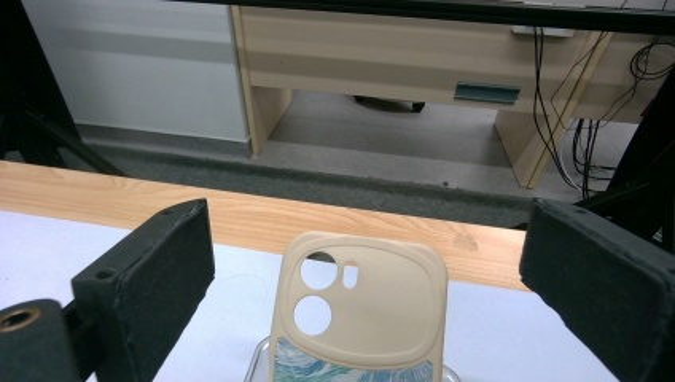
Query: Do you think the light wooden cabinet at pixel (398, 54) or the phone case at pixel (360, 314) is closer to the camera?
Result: phone case
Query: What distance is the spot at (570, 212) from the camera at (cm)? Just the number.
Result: 7.8
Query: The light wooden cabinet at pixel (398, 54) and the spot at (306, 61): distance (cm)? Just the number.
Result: 33.5
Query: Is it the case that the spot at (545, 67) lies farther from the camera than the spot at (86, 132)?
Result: No
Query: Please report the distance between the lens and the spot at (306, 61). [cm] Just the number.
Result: 127.0
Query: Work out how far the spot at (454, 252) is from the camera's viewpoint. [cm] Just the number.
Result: 34.1
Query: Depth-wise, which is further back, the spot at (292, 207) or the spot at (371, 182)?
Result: spot at (371, 182)
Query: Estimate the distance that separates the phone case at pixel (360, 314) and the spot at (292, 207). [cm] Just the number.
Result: 23.9
